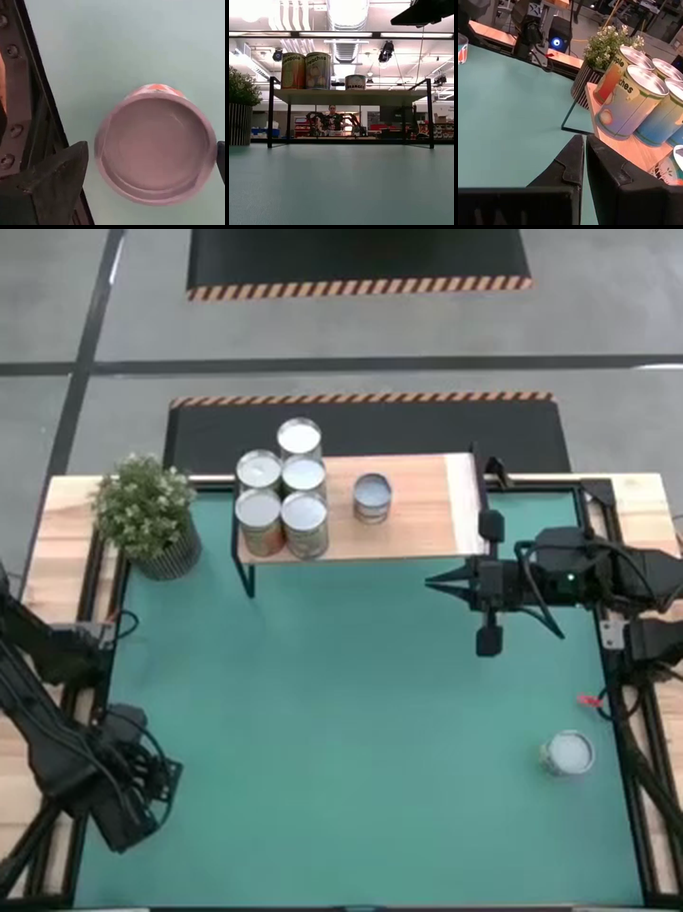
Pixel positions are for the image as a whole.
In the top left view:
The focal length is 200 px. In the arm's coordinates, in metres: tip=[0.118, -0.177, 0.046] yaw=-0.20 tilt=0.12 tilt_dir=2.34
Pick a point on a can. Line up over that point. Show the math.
Can: at (155, 148)
Going straight down, the gripper lands at: (152, 149)
Error right in the picture ≈ 0.001 m
Error up in the picture ≈ 0.001 m
Picture right, in the arm's axes = (cos(yaw), sin(yaw)) = (cos(-0.20), sin(-0.20)) = (0.980, -0.199)
Picture up, in the arm's axes = (-sin(yaw), cos(yaw)) = (0.199, 0.980)
Move = error right × picture right + error up × picture up = 0.001 × (0.980, -0.199) + 0.001 × (0.199, 0.980) = (0.001, 0.001) m
Goal = tip + move = (0.118, -0.177) + (0.001, 0.001) = (0.119, -0.176) m
Length of the move = √(0.001² + 0.001²) = 0.001 m
Lined up to begin with (within 0.02 m)? 0.001 < 0.02, so yes
